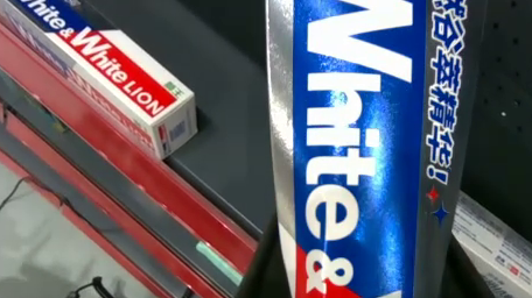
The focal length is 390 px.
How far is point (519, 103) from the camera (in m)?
0.417
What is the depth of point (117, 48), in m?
0.292
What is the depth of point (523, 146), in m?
0.444
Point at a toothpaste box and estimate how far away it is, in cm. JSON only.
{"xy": [127, 85], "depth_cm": 28.0}
